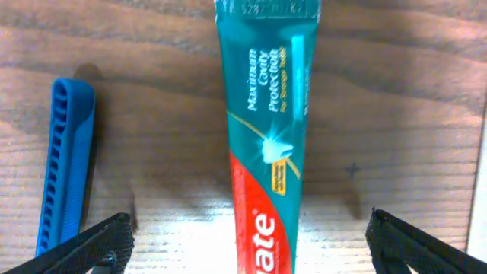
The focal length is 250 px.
Once the photo is flipped top to bottom, which side of the frame holds the blue comb, right or left? Answer: left
Drawing a vertical line through the blue comb, how many of the toothpaste tube and the blue comb lie strictly to its left in the picture: none or one? Answer: none
